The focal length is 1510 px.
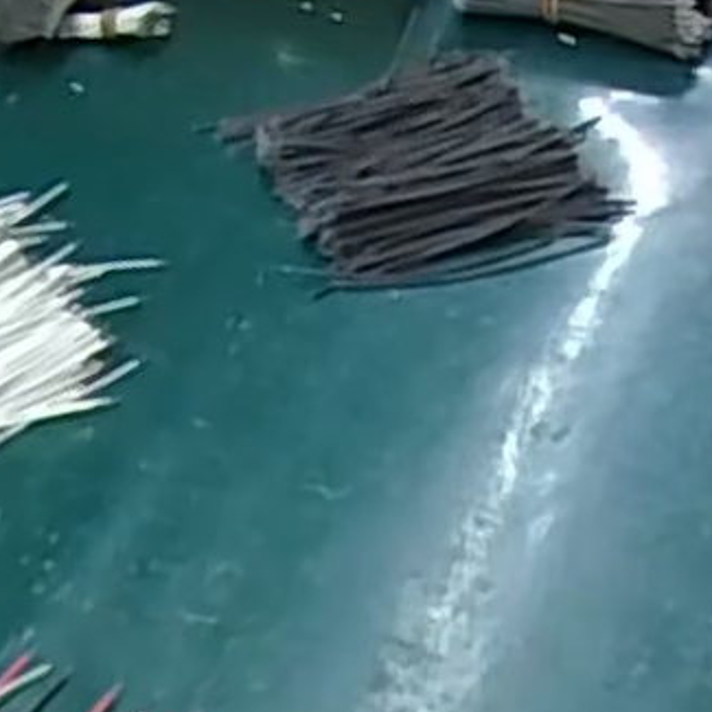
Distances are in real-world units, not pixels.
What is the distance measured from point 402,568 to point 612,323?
102mm

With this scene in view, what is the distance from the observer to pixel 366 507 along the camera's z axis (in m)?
0.39

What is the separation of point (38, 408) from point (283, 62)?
18.7cm

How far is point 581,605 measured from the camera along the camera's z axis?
35.5 centimetres

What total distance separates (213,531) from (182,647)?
0.03 meters

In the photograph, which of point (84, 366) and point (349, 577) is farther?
point (84, 366)

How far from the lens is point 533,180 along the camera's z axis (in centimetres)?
47.1

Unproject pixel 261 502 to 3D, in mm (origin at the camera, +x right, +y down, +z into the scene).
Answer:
(-24, 37, 390)

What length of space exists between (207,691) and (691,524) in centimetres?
12.4

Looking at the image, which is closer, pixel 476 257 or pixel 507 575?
pixel 507 575

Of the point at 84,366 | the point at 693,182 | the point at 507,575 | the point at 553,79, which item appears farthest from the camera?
the point at 553,79

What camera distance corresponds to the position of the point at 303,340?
0.44 m

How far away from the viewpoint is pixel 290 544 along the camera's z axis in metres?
0.38

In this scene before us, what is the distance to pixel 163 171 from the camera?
1.656ft

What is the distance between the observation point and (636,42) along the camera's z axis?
1.748 feet

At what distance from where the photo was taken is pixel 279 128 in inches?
19.59

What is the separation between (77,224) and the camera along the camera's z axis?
482 mm

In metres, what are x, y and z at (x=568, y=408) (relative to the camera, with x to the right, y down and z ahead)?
(0.057, 0.014, 0.403)

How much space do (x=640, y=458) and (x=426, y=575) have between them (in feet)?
0.21

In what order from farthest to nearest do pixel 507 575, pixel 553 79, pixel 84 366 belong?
pixel 553 79 → pixel 84 366 → pixel 507 575

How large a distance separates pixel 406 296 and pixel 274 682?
0.456 feet

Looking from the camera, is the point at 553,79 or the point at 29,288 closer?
the point at 29,288

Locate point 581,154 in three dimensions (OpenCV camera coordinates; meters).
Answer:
(0.072, -0.064, 0.477)
